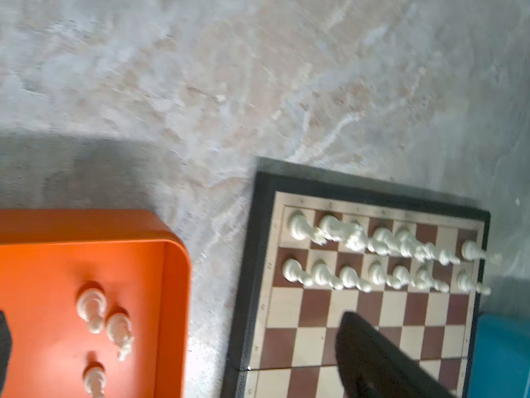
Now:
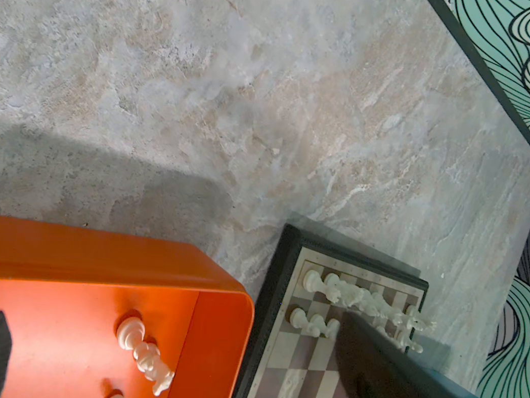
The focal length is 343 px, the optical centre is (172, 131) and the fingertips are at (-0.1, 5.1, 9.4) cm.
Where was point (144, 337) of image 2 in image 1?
[107, 307]
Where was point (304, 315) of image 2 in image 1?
[301, 266]
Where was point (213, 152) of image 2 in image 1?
[143, 112]
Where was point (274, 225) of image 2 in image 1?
[242, 175]
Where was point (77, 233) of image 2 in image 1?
[2, 213]
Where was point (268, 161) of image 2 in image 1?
[214, 109]
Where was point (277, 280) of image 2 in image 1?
[259, 233]
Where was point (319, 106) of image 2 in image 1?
[264, 40]
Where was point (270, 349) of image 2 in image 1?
[265, 307]
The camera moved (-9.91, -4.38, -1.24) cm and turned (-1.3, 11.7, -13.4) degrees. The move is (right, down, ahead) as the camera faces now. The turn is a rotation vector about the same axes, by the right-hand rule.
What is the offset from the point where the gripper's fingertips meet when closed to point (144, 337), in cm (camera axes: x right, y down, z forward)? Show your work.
Same point in image 1: (107, 307)
Lens distortion: small
Corrected for the turn = (107, 307) rotated by (1.3, -11.7, 13.4) degrees = (-10, 281)
Parallax in x = -10 − 144 = -154 px
Pixels from centre = -10 − 172 = -182 px
Depth = (focal length × move right − pixels from centre × move ahead) ÷ parallax = (343 × (-9.91) − (-182) × (-1.24)) ÷ (-154) = (-3399.13 − 225.68) ÷ (-154) = -3624.81 ÷ (-154) = 23.5 cm
Right of the camera ≈ -1.9 cm
Down from the camera ≈ 13.1 cm
From the fingertips = (right, down, depth) − fingertips = (-1.9, 13.1, 23.5) − (-0.1, 5.1, 9.4) = (-1.8, 8.0, 14.1) cm
If I closed now, would that point be between the fingertips? no
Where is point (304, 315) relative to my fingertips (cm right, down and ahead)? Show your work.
Same point in image 1: (301, 266)
Lens distortion: small
Corrected for the turn = (301, 266) rotated by (1.3, -11.7, 13.4) degrees = (194, 268)
Parallax in x = 194 − 304 = -110 px
Pixels from centre = 194 − 172 = 22 px
Depth = (focal length × move right − pixels from centre × move ahead) ÷ parallax = (343 × (-9.91) − 22 × (-1.24)) ÷ (-110) = (-3399.13 − (-27.28)) ÷ (-110) = -3371.85 ÷ (-110) = 30.7 cm
Right of the camera ≈ 11.9 cm
Down from the camera ≈ 15.3 cm
From the fingertips = (right, down, depth) − fingertips = (11.9, 15.3, 30.7) − (-0.1, 5.1, 9.4) = (12.0, 10.2, 21.3) cm
If I closed now, would that point be between the fingertips? no
